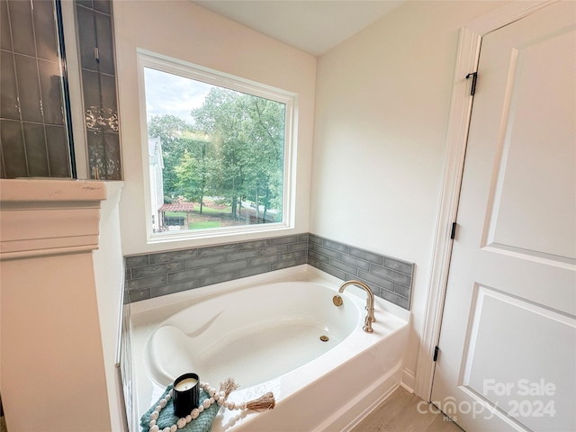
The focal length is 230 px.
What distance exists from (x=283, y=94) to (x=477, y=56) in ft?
4.47

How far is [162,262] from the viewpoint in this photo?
1630 mm

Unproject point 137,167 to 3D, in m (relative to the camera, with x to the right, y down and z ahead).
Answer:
(-0.96, -0.31, 1.48)

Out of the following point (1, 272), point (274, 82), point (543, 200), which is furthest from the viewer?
point (274, 82)

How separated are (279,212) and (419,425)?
178 cm

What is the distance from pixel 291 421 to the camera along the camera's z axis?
1.06 meters

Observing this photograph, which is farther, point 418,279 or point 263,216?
point 263,216

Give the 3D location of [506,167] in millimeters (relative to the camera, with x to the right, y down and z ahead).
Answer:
(1063, -234, 1130)

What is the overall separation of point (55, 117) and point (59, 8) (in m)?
0.50

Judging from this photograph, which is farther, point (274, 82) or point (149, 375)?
point (274, 82)

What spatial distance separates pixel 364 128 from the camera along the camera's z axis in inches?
68.6

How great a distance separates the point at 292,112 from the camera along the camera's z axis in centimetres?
215

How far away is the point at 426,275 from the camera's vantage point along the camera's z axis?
146cm

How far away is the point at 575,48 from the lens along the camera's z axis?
36.7 inches

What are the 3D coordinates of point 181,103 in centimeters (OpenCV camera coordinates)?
(-77, -81, 167)

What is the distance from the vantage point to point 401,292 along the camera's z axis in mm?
1584

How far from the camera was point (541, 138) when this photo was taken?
1.03m

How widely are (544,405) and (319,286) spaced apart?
1.39 metres

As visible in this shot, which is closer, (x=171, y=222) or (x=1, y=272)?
(x=1, y=272)

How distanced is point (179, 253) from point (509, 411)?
2113 mm

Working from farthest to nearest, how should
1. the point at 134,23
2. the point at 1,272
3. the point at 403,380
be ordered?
the point at 403,380 > the point at 134,23 > the point at 1,272

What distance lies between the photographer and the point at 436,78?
134 cm

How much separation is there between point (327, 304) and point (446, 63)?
1.89 metres
